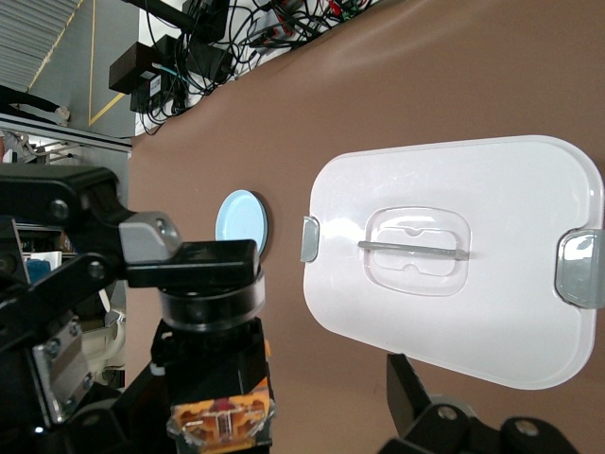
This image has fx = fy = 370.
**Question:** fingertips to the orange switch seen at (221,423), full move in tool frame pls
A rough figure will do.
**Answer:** Left 1 inch, then down 1 inch, then back 0 inches

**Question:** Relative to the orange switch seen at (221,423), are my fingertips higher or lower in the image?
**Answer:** Higher

